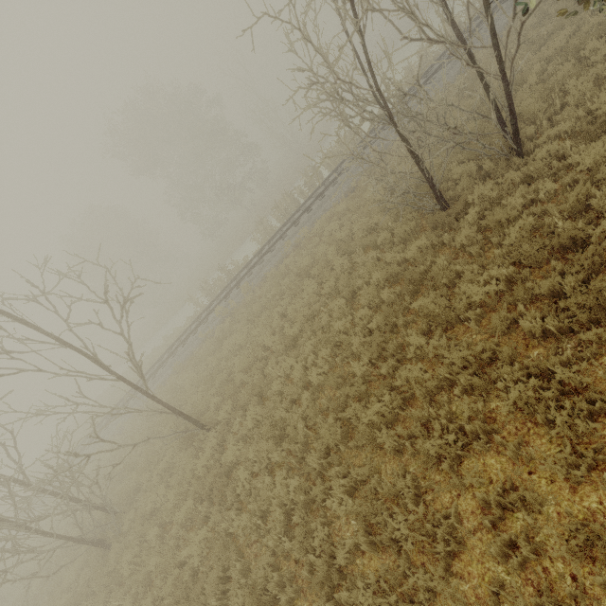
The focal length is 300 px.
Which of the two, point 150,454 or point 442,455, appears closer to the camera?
point 442,455

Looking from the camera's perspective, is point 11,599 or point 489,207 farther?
point 11,599

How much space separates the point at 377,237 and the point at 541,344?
6128 mm

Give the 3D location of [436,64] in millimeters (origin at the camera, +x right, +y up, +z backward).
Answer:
(7471, 13373, -17016)

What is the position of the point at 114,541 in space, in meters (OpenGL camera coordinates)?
(-6.14, -7.74, -9.84)

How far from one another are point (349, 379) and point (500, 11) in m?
19.3

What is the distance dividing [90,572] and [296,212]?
17904mm

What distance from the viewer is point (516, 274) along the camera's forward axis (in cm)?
549

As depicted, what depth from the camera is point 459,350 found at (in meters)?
5.31

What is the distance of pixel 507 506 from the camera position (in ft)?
12.0

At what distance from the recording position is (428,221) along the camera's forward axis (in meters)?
8.03

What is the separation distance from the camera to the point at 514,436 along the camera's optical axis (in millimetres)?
4117

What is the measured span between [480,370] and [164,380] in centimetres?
1709

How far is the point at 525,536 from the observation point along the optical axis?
11.0 ft

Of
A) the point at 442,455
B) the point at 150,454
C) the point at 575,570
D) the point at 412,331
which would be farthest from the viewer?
the point at 150,454

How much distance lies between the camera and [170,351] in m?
20.1

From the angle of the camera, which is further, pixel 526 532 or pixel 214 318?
pixel 214 318

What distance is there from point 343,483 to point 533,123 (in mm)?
9815

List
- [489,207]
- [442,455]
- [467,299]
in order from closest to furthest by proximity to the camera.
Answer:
[442,455] < [467,299] < [489,207]

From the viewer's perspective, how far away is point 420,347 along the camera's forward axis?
5672mm

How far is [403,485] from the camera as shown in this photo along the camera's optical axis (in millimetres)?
4449
